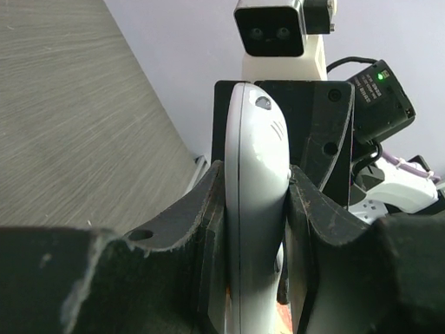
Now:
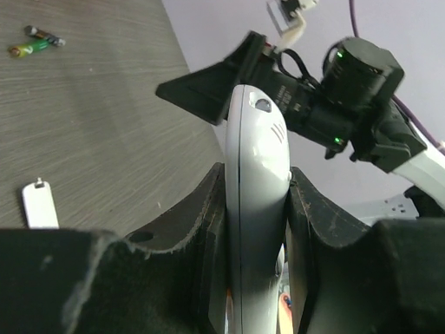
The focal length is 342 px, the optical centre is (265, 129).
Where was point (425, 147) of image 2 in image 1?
moved
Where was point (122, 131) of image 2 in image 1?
[22, 139]
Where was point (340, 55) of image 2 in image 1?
moved
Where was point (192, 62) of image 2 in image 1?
[128, 30]
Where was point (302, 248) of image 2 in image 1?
on the gripper
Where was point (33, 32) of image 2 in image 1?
out of view
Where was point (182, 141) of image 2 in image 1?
[120, 132]
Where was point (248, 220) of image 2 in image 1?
moved
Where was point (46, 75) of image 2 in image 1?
out of view
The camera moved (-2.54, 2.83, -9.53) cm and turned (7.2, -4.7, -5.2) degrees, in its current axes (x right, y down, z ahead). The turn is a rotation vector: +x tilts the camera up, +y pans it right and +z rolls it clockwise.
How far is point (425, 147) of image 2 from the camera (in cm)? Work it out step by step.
Match in image 1: it moved, so can't triangulate
Depth ≈ 38.6 cm
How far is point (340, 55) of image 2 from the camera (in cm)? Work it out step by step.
Match in image 1: it moved, so can't triangulate
Depth ≈ 32.2 cm
